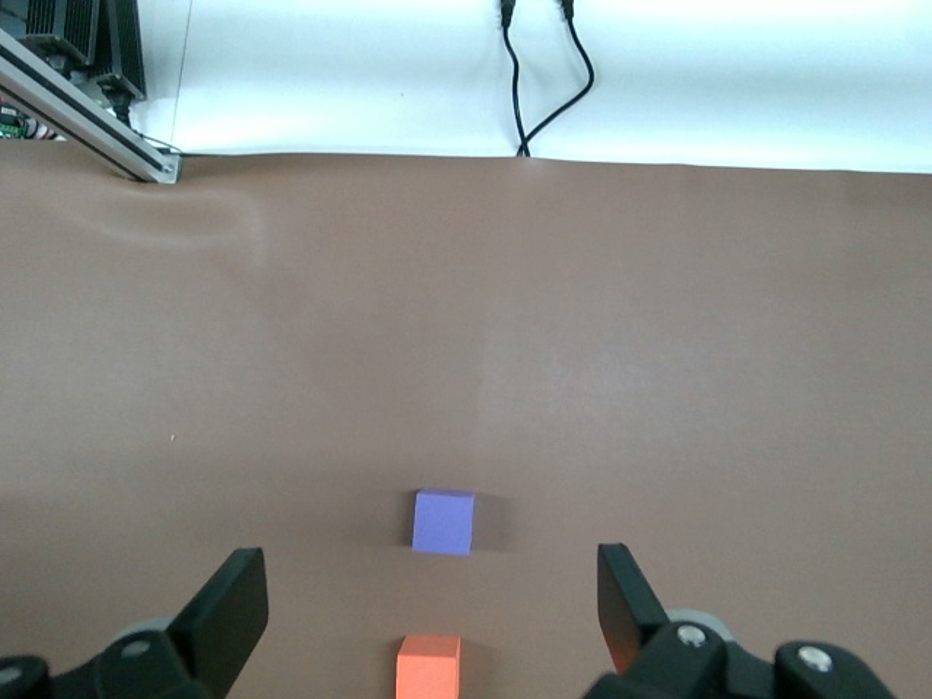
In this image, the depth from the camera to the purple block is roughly 59 cm.
